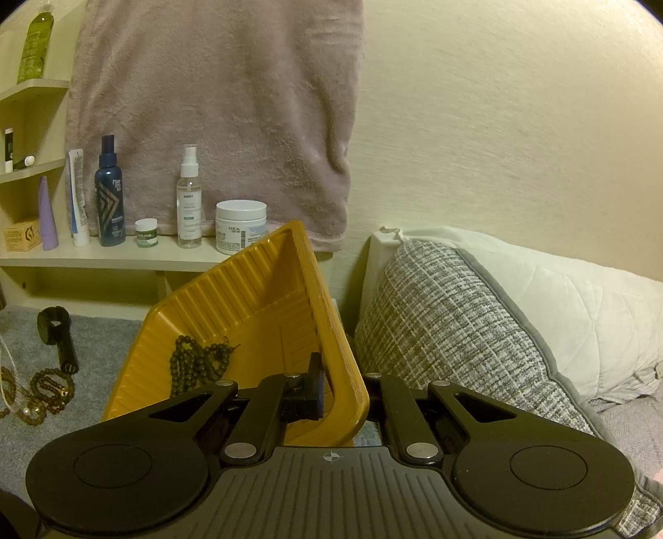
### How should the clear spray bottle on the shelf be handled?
Grasp the body gently, avoiding the nozzle

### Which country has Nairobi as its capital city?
Nairobi is the capital city of Kenya.

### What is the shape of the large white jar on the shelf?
A short, wide cylinder

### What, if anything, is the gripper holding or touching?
The gripper is holding a yellow plastic basket by its edge.

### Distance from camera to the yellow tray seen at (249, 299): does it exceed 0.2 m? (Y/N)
Y

